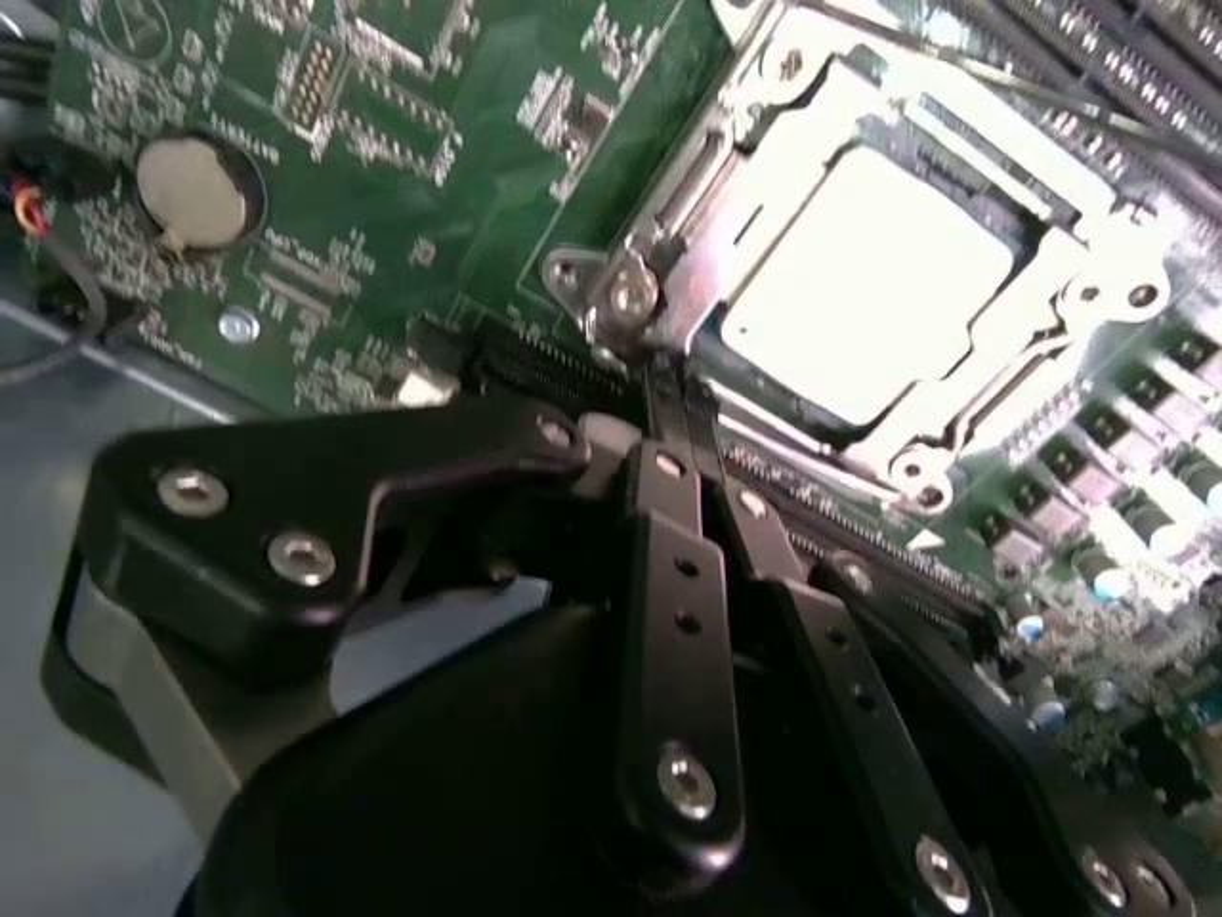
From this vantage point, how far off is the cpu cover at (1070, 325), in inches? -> About 5.5 inches.
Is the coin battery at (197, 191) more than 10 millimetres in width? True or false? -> True.
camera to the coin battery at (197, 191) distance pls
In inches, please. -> About 5.4 inches.
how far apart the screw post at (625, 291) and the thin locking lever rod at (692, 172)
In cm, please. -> About 2.4 centimetres.
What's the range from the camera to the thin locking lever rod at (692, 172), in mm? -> About 130 millimetres.
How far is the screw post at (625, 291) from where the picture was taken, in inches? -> About 5.6 inches.
